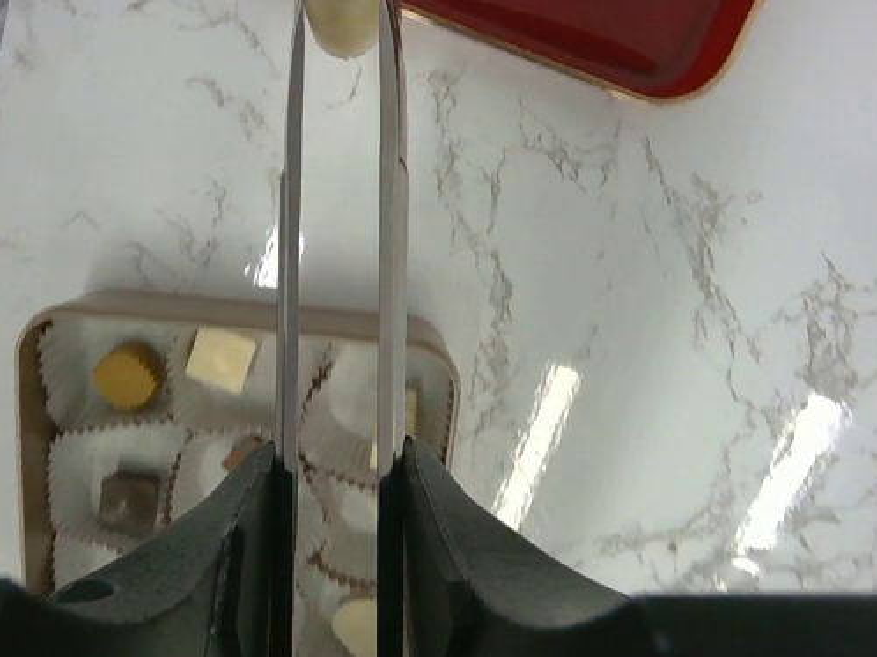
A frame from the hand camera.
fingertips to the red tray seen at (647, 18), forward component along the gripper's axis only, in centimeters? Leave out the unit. 21.8
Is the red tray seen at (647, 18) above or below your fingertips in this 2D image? above
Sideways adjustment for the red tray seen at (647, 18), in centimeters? 12.9 right
